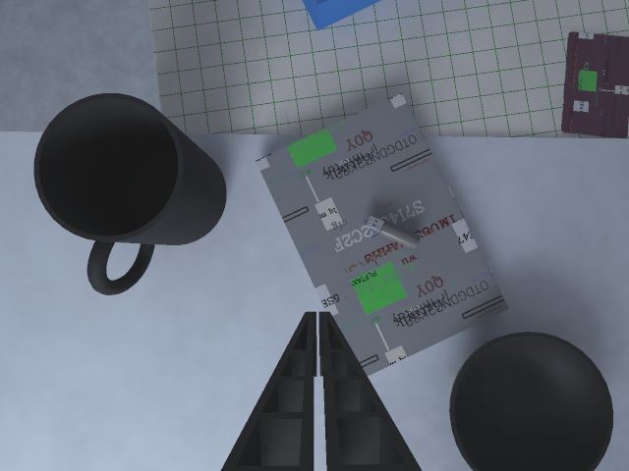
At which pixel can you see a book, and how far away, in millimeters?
(368,266), 287 millimeters

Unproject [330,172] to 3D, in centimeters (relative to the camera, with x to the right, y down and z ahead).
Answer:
(1.3, -5.0, 29.1)

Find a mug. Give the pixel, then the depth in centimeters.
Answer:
(126, 182), 29.6 centimeters

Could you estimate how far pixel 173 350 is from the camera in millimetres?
296

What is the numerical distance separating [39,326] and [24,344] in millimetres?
19

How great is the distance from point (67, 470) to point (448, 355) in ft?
1.037

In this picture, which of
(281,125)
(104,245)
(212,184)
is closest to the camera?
(104,245)

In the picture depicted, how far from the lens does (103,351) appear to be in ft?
0.971

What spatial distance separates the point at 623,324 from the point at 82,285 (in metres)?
0.436

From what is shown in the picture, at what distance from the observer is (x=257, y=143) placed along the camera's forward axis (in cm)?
30.3

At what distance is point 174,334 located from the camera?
0.972 ft

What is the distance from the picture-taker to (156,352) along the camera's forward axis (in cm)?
29.6

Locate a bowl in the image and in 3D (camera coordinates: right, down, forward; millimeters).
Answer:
(531, 406), at (169, 134, 287)

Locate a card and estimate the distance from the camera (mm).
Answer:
(597,85), 305 mm

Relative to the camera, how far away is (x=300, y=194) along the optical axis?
0.290m

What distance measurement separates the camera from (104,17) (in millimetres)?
1266

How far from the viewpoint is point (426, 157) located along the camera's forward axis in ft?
0.955

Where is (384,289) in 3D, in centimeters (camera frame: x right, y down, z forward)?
(5.5, 4.2, 28.6)

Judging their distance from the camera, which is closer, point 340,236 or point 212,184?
point 212,184

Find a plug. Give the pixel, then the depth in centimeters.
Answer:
[394, 232], 27.7 centimeters

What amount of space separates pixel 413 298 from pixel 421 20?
0.232 m

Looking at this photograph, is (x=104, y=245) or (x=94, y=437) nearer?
(x=104, y=245)
